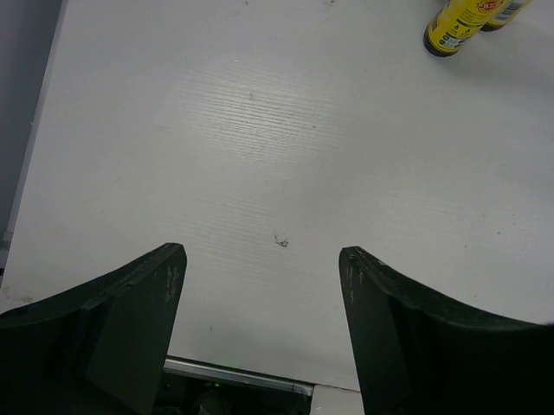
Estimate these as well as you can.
point (375, 103) camera range ... 364mm
point (30, 185) distance from lens ... 355mm
viewer distance to point (367, 228) ... 357mm
depth of point (524, 302) ... 355mm
camera depth of point (386, 145) ... 362mm
depth of point (494, 144) ... 363mm
spatial distance point (30, 185) to point (524, 302) ... 539mm
point (202, 374) depth estimate ... 350mm
